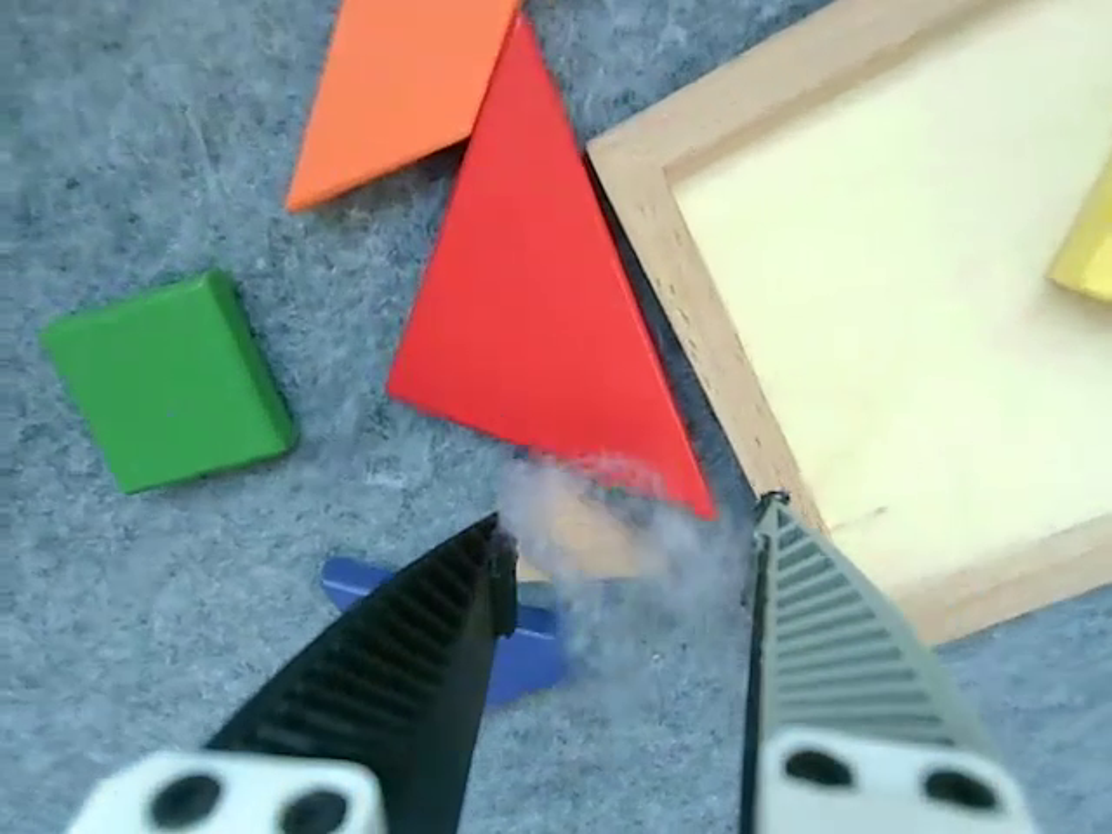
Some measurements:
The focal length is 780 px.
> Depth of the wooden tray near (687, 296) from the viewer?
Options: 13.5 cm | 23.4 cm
13.5 cm
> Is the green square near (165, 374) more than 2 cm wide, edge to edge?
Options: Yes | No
Yes
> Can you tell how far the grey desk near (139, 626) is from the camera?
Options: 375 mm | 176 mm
176 mm
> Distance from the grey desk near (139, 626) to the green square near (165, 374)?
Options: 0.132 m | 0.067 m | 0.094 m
0.067 m
